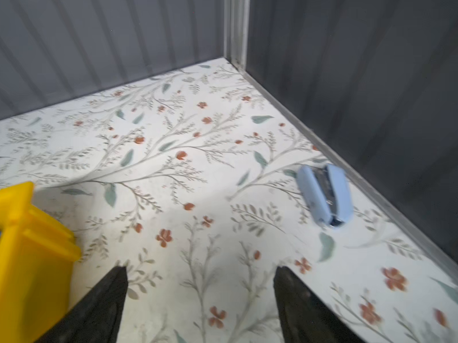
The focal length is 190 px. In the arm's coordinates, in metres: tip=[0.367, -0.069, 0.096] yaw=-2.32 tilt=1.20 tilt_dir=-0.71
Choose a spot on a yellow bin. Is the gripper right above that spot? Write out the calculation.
Yellow bin: at (23, 300)
Where the gripper would land: (212, 308)
Offset right in the image ~ -0.118 m
Offset up in the image ~ -0.003 m
Image right, in the arm's axes = (cos(yaw), sin(yaw)) = (cos(-2.32), sin(-2.32)) = (-0.681, -0.732)
Image up, in the arm's axes = (-sin(yaw), cos(yaw)) = (0.732, -0.681)
Move = offset right * image right + offset up * image up = -0.118 * (-0.681, -0.732) + (-0.003) * (0.732, -0.681) = (0.078, 0.088) m
New position = tip + move = (0.367, -0.069) + (0.078, 0.088) = (0.445, 0.019) m
Distance to move = sqrt(0.078**2 + 0.088**2) = 0.118 m
Lined up (within 0.02 m)? 0.118 >= 0.02, so no
